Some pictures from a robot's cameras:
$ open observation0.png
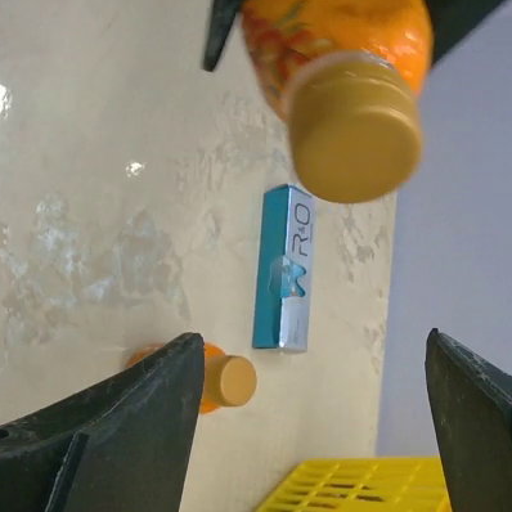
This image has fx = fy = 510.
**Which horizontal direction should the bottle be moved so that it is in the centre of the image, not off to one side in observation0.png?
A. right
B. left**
B. left

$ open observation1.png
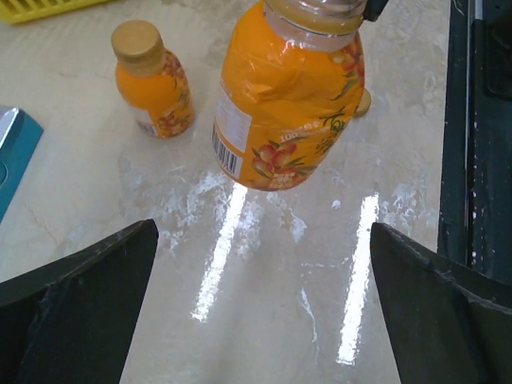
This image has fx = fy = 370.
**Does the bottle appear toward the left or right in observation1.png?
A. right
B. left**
B. left

